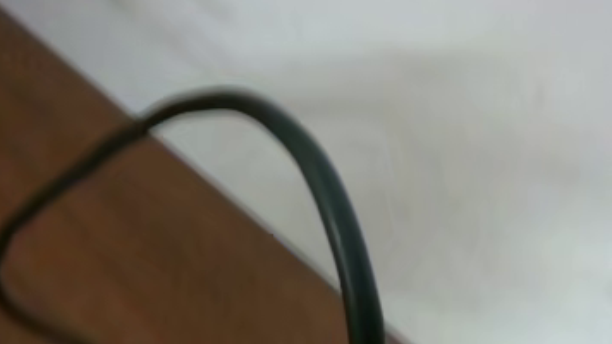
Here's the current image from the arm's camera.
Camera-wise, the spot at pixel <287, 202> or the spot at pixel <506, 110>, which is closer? The spot at pixel <506, 110>.
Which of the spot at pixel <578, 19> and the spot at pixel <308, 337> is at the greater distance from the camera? The spot at pixel <308, 337>.
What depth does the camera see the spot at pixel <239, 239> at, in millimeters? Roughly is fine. Roughly 445 mm.
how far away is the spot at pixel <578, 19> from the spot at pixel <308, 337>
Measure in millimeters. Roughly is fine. Roughly 274 mm.
